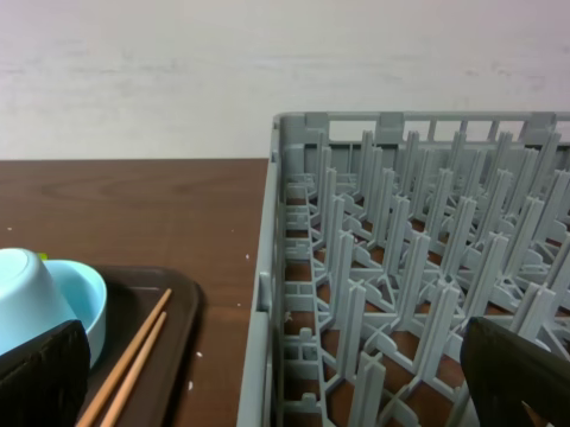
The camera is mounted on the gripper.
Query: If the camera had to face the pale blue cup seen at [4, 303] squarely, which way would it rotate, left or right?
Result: left
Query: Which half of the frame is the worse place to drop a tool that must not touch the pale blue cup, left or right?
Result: left
